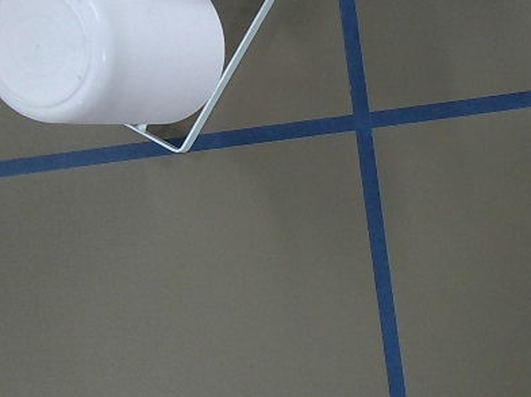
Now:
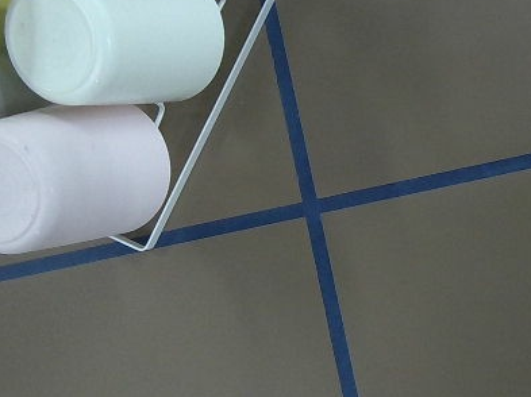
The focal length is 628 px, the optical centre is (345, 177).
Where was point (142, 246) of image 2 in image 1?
[177, 148]
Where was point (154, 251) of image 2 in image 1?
[189, 155]
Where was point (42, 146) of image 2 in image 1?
out of view
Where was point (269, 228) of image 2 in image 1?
[315, 140]
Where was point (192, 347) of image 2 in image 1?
[223, 260]
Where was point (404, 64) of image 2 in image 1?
out of view
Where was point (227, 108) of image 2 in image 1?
[279, 4]
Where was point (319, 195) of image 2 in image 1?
[372, 108]
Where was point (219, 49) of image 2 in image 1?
out of view
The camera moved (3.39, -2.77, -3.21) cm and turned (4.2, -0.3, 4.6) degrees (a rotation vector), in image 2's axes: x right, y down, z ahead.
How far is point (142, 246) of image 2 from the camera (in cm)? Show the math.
Match in image 1: (177, 148)
Lens distortion: small
With the camera's turn undone = (177, 148) rotated by (-4.2, 0.3, -4.6) degrees = (181, 207)
Shift in x = 181 - 142 = 39 px
Pixels from centre = 181 - 345 = -164 px
Depth = (focal length * move right - pixels from centre * move ahead) / shift = (628 * 3.39 - (-164) * (-3.21)) / 39 = (2128.92 - 526.44) / 39 = 1602.48 / 39 = 41.1 cm
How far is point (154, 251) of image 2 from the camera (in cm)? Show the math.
Match in image 1: (189, 155)
Lens distortion: small
With the camera's turn undone = (189, 155) rotated by (-4.2, 0.3, -4.6) degrees = (193, 213)
Shift in x = 193 - 154 = 39 px
Pixels from centre = 193 - 345 = -152 px
Depth = (focal length * move right - pixels from centre * move ahead) / shift = (628 * 3.39 - (-152) * (-3.21)) / 39 = (2128.92 - 487.92) / 39 = 1641 / 39 = 42.1 cm
